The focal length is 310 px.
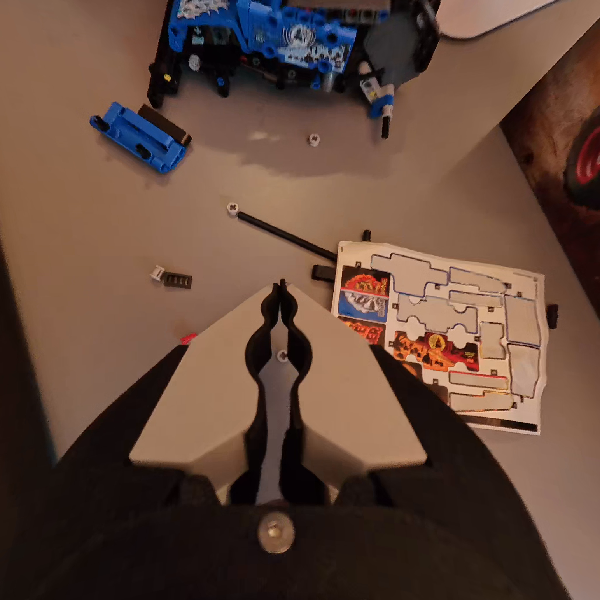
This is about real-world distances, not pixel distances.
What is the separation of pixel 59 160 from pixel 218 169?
10.4 cm

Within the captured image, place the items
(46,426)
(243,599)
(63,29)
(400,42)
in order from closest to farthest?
(243,599), (46,426), (400,42), (63,29)

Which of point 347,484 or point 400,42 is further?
point 400,42

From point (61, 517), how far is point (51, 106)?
0.867ft

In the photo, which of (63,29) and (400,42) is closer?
(400,42)

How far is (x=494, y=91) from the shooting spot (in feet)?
0.847

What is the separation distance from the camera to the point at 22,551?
45 millimetres

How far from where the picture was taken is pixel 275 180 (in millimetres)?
218

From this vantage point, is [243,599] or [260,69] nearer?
[243,599]

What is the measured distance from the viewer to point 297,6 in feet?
0.573

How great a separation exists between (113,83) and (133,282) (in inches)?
5.73

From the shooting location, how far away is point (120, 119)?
0.209 metres

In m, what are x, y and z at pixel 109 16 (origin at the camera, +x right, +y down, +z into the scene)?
(-0.139, -0.204, 0.230)

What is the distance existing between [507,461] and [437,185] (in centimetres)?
18.5

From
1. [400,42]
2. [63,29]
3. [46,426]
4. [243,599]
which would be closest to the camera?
[243,599]

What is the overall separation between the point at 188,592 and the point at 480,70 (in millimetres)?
344

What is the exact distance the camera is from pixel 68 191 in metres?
0.197

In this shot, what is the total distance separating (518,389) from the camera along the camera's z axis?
20.0 cm

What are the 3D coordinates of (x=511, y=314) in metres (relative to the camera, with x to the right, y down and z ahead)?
(0.136, 0.011, 0.214)

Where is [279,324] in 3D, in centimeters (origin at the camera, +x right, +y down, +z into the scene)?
(-1.4, 1.6, 19.6)

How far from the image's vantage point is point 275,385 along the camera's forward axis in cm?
18.7

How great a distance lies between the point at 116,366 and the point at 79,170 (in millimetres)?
132

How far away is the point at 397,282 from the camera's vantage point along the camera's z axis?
0.681 feet
